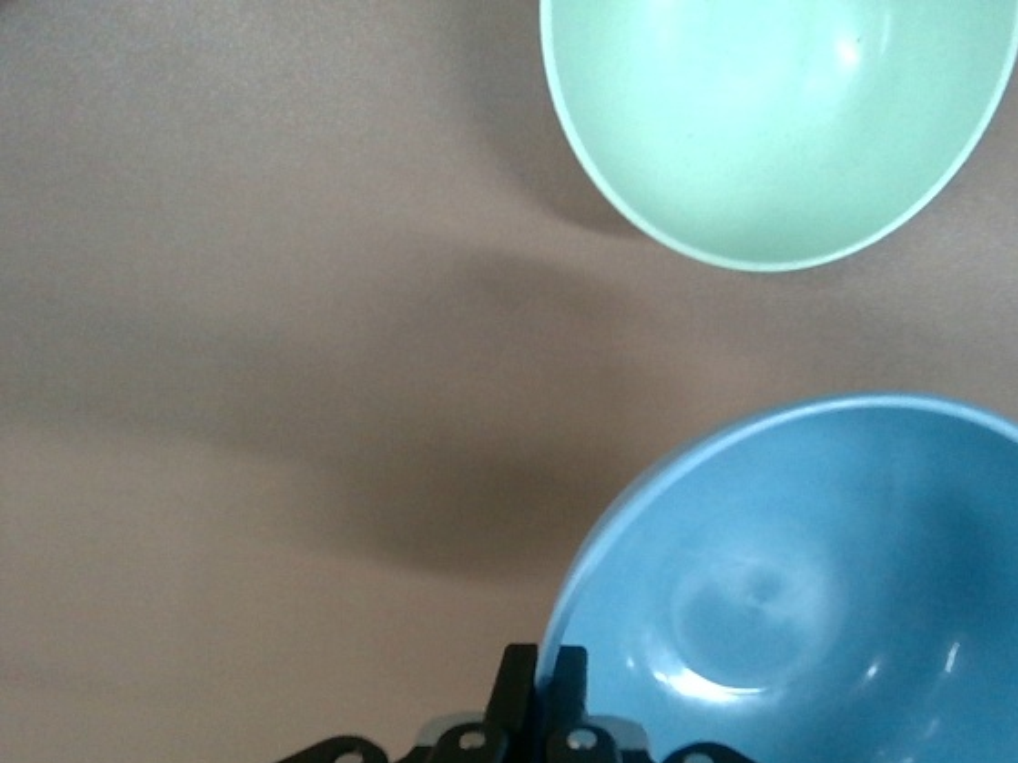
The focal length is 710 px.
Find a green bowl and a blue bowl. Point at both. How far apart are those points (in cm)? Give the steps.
Green bowl: at (767, 135), depth ≈ 24.3 cm
Blue bowl: at (871, 592), depth ≈ 19.1 cm
Offset across the image ≈ 14.8 cm
Depth offset = 24.3 − 19.1 = 5.2 cm
Straight-line distance = √(offset across the image² + depth offset²) = √(14.8² + 5.2²) = 15.7 cm
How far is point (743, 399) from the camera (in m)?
0.289
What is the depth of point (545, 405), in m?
0.283
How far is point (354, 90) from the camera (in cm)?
23.8
